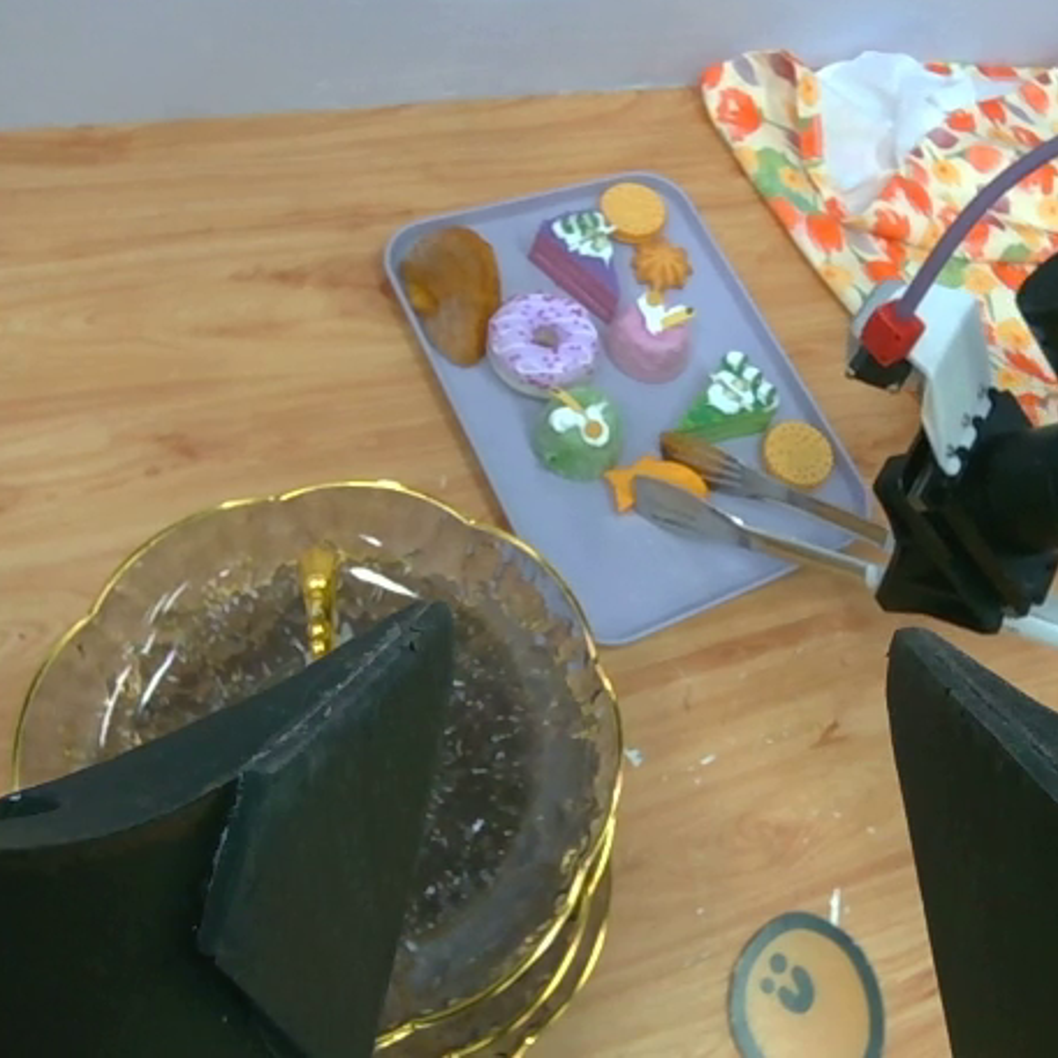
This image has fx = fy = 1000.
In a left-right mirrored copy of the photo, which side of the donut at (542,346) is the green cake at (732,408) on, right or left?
left
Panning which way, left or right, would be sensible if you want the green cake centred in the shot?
right
